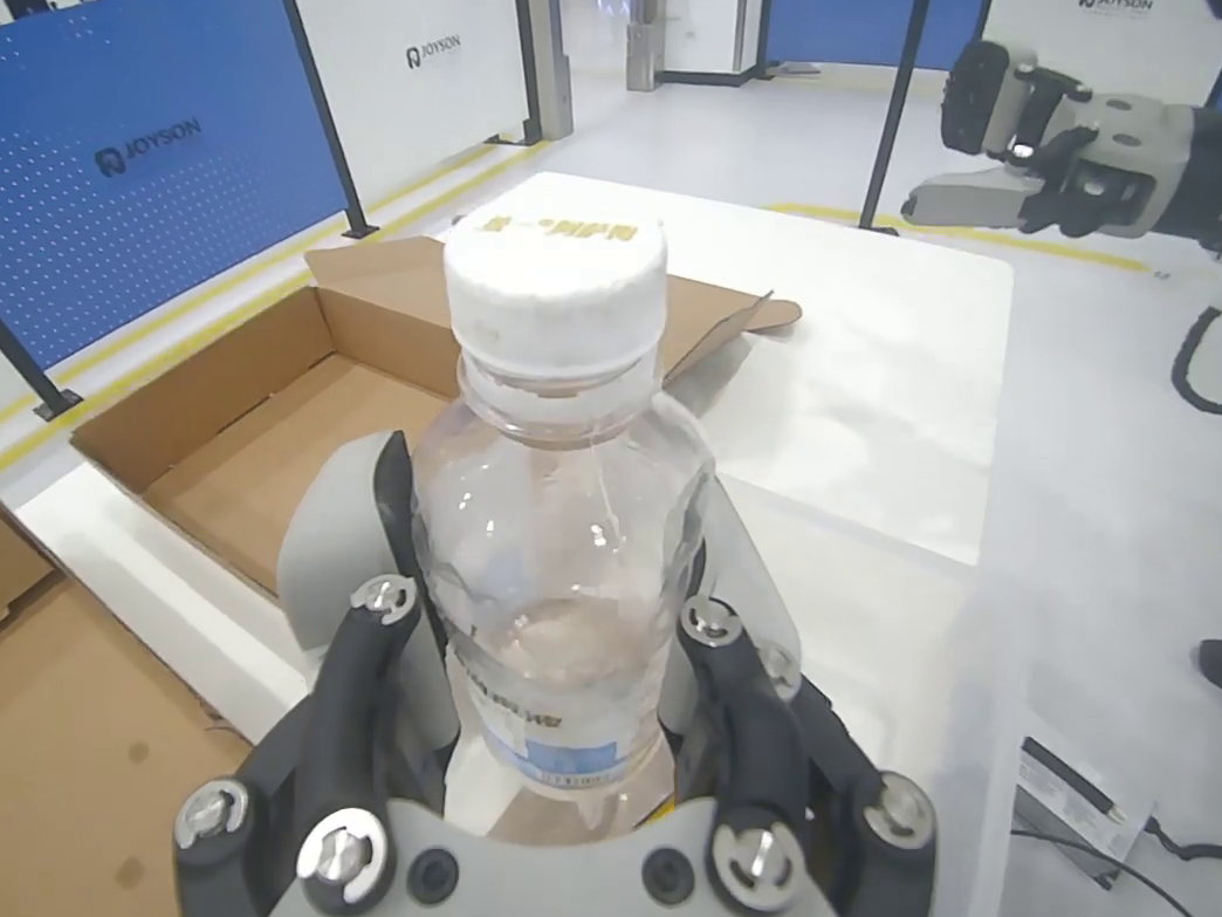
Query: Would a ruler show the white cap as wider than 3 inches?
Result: no
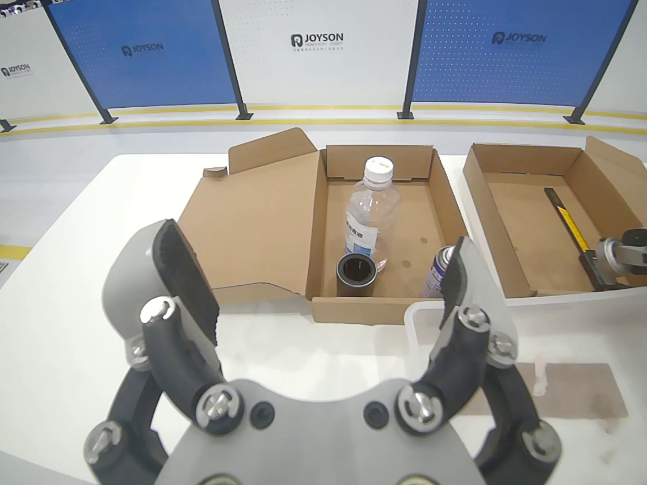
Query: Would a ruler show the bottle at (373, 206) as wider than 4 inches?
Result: no
